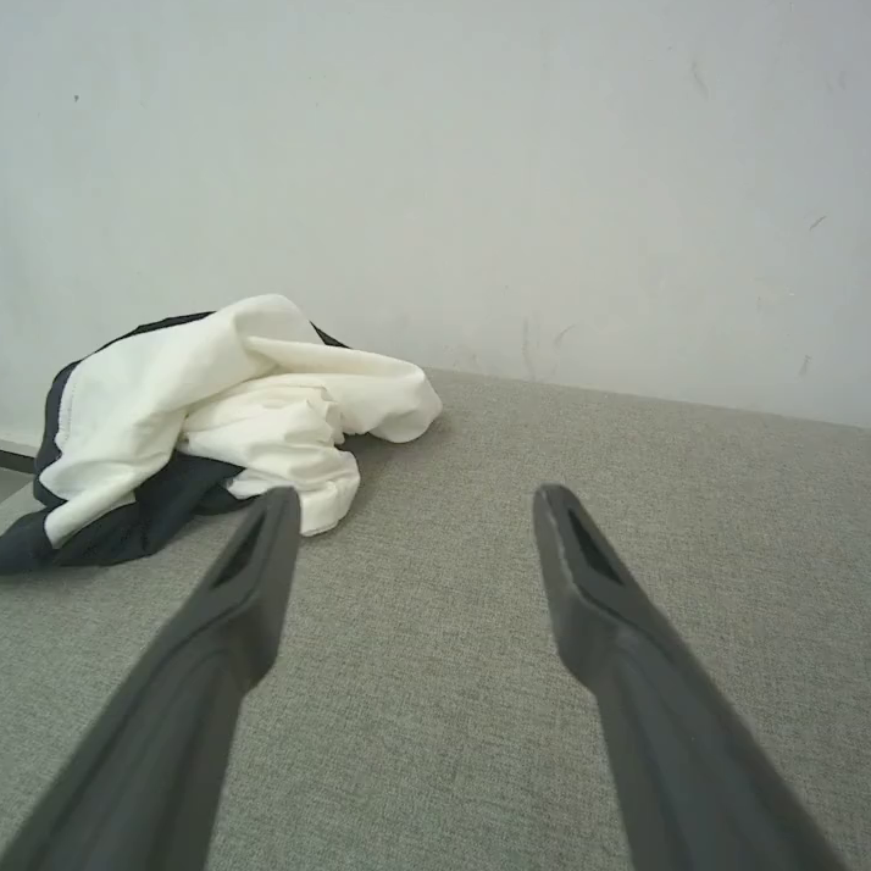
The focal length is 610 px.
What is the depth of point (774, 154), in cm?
48.7
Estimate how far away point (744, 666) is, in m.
0.241
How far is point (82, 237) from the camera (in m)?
0.762
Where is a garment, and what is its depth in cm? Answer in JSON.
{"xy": [206, 411], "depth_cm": 32.4}
